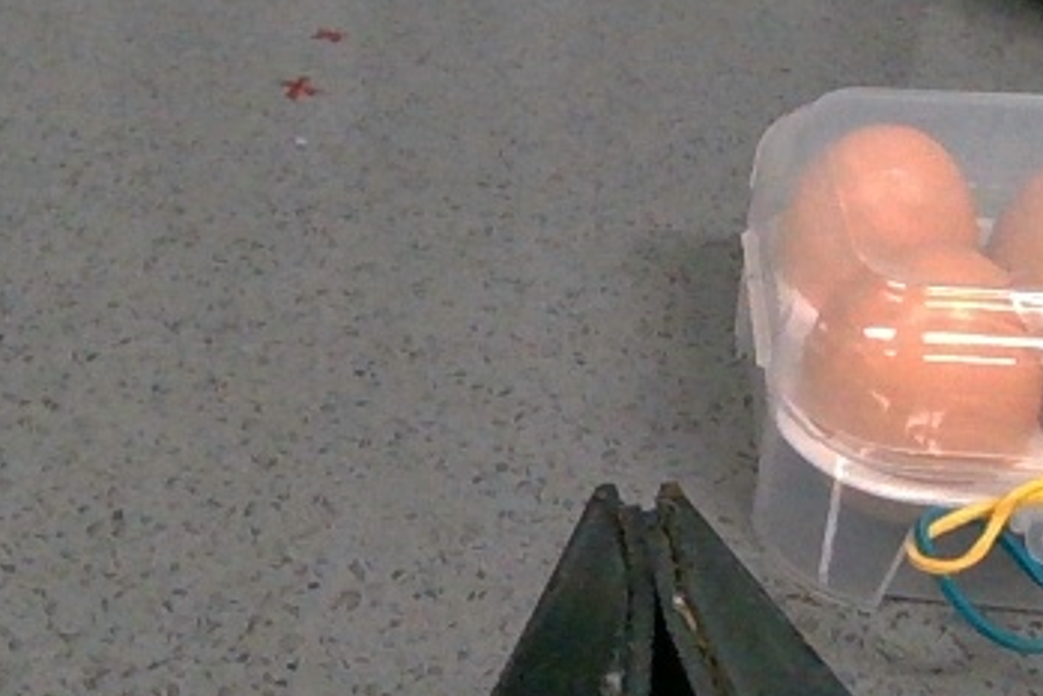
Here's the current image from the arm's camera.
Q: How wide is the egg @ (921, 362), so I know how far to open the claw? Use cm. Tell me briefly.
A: It's about 3.9 cm across.
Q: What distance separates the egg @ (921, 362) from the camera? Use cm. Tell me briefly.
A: Roughly 20.6 cm.
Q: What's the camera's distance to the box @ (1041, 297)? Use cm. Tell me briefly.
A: Estimated at 21.0 cm.
